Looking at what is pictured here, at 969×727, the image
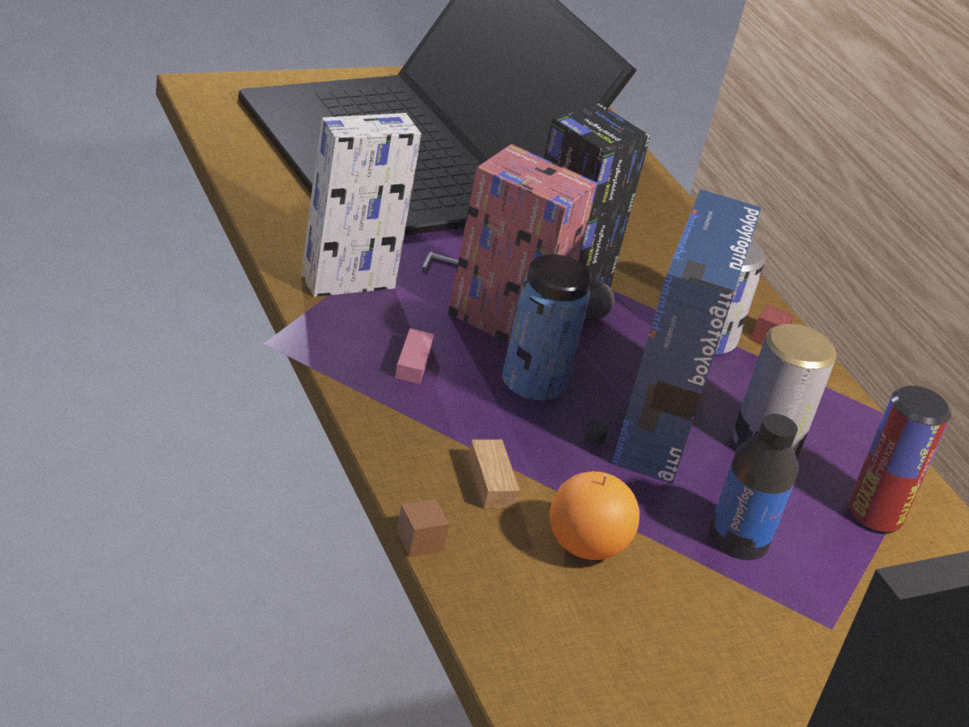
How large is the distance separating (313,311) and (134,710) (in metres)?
0.868

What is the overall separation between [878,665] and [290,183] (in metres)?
1.134

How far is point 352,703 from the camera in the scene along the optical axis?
2282 millimetres

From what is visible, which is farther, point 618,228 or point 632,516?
point 618,228

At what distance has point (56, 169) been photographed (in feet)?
10.675

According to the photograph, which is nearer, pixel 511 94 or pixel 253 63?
pixel 511 94

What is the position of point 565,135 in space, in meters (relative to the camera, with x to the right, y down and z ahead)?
(0.079, -0.223, 1.587)

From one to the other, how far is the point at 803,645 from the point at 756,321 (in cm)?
47.1

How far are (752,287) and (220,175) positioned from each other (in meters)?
0.586

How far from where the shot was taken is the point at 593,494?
1.334 m

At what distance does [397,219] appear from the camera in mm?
1588

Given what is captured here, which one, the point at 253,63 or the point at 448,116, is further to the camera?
the point at 253,63

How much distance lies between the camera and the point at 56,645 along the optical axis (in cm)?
227.3

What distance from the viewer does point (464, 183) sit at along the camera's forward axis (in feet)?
5.938

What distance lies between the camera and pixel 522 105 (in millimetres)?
1832

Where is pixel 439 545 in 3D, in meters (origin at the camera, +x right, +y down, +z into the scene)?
(-0.037, 0.151, 1.341)

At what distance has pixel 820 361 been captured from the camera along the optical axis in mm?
1450
